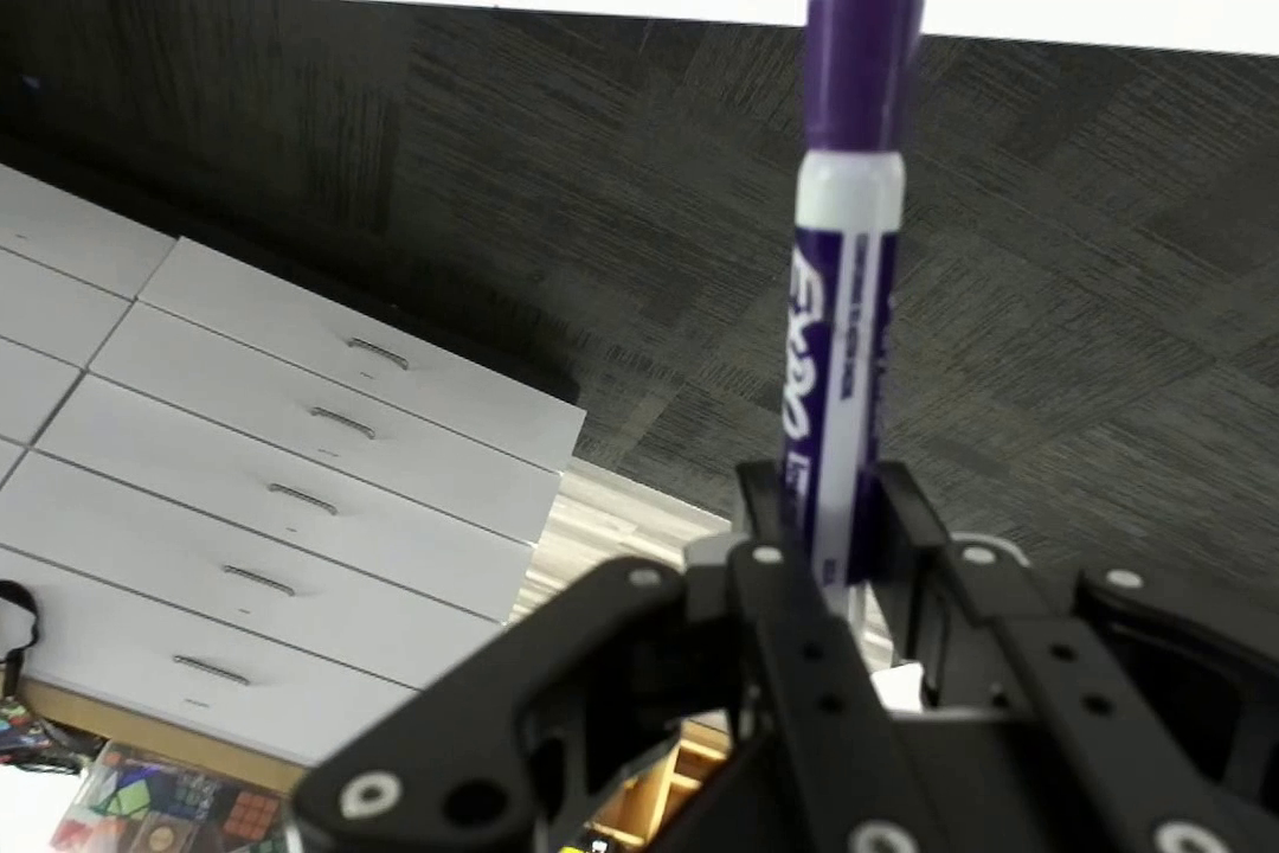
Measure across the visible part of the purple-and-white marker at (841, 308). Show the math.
Actual size ≈ 1.6 cm
Endpoints: (789, 303), (887, 313)
Size in pixels = √((887 − 789)² + (313 − 303)²) = 99 px
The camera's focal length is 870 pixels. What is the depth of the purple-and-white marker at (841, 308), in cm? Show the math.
Distance = focal length × actual size / size in pixels = 870 × 1.6 / 99 = 14.1 cm
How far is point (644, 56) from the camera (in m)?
1.065
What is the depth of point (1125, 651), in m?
0.115
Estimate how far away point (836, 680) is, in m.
0.092
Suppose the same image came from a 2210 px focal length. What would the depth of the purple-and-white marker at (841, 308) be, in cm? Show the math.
Distance = focal length × actual size / size in pixels = 2210 × 1.6 / 99 = 35.7 cm
